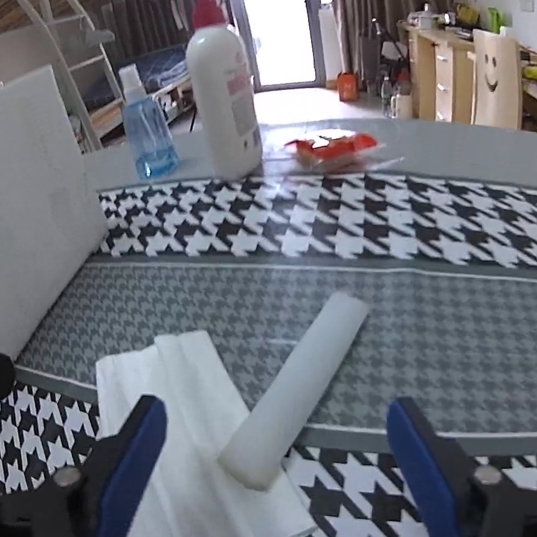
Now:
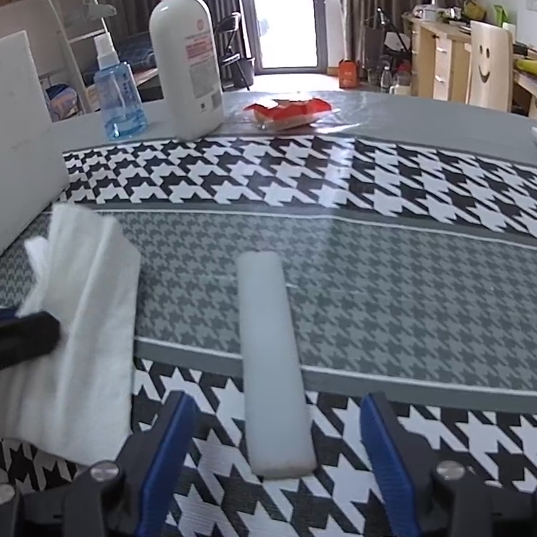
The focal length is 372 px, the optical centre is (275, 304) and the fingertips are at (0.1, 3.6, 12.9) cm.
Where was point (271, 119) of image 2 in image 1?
[320, 158]
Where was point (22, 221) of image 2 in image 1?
[64, 276]
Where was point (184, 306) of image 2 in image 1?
[262, 376]
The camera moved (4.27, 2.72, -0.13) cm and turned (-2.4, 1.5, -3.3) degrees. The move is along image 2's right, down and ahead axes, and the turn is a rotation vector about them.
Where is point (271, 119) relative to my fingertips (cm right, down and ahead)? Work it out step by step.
In image 1: (320, 158)
Lens distortion: too large to triangulate
Estimated depth ≈ 30.5 cm
Right of the camera ≈ -0.4 cm
Down from the camera ≈ -16.6 cm
From the fingertips = (right, down, depth) − fingertips = (-0.4, -16.6, 30.5) − (0.1, 3.6, 12.9) = (-0.5, -20.2, 17.6) cm
Would the fingertips close on that exact spot? no
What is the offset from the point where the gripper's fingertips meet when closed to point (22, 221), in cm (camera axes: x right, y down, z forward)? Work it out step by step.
In image 1: (64, 276)
Lens distortion: too large to triangulate
Estimated depth ≈ 25.1 cm
Right of the camera ≈ -21.2 cm
Down from the camera ≈ -6.9 cm
From the fingertips = (right, down, depth) − fingertips = (-21.2, -6.9, 25.1) − (0.1, 3.6, 12.9) = (-21.3, -10.5, 12.2) cm
Would the fingertips close on that exact spot? no
